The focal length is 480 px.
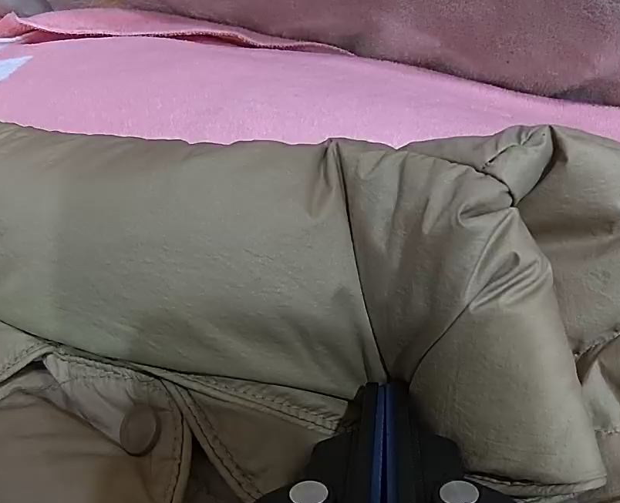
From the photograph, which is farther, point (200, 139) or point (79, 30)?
point (79, 30)

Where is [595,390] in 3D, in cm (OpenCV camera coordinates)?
(5.9, 2.9, 8.4)

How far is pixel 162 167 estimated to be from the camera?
11.1 centimetres

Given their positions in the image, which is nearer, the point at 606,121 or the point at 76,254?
the point at 76,254

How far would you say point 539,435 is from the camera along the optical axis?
78 millimetres

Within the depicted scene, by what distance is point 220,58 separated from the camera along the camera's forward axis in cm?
23.2

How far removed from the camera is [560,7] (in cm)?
17.6

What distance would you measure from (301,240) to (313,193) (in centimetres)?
1.2

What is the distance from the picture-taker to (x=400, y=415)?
91 millimetres

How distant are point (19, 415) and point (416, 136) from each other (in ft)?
0.55

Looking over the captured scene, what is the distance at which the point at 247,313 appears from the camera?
10.3 centimetres

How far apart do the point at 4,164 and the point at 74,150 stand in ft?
0.10

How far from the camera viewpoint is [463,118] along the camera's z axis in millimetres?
196

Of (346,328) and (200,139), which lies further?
(200,139)

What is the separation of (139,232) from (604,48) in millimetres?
222

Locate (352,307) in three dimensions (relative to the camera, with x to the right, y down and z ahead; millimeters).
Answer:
(9, 12, 102)

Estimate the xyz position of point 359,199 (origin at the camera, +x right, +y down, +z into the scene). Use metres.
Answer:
(0.011, -0.011, 0.105)

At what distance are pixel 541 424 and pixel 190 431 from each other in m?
0.08

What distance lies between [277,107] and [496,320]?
0.467ft

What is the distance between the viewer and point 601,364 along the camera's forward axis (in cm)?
8.7

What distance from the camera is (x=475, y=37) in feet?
0.69

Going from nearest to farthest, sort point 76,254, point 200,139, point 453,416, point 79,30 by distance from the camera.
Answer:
point 453,416 < point 76,254 < point 200,139 < point 79,30

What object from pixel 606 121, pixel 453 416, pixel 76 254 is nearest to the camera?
pixel 453 416
